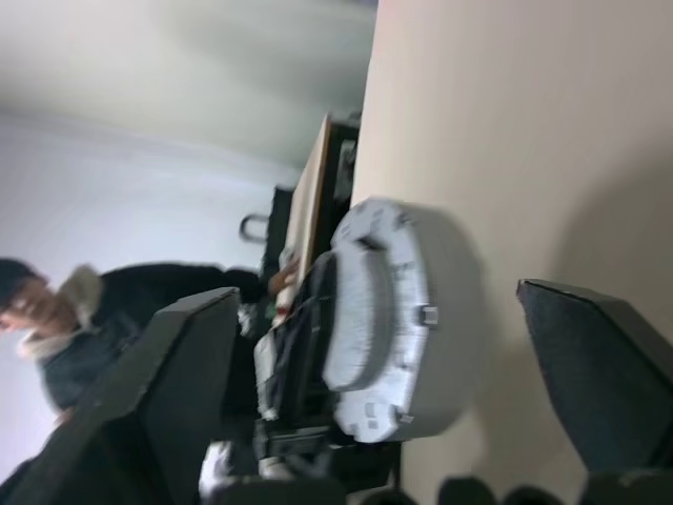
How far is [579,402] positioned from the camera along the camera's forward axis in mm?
79

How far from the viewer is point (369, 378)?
12.8cm

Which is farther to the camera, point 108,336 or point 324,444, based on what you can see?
point 108,336

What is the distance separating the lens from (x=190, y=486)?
0.233ft

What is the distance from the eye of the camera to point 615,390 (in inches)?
2.77

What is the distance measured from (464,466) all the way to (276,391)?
13.7cm

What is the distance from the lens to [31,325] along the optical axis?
0.91 m

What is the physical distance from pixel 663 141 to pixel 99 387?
0.20 m

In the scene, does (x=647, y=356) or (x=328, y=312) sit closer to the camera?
(x=647, y=356)

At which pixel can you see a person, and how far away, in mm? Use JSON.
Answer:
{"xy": [63, 317], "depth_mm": 946}

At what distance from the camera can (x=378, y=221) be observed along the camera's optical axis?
0.15 meters

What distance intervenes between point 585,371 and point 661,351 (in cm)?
1.4

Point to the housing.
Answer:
[420,317]

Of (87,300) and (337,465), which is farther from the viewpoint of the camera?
(87,300)

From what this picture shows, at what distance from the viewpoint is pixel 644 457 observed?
0.211 ft

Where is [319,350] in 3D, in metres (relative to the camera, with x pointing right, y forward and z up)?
(-0.005, 0.160, -0.038)

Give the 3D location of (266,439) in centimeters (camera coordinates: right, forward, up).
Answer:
(-3.0, 19.1, -8.7)

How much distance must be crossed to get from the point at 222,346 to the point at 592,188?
0.580 feet

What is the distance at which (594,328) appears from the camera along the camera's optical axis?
7.6 cm
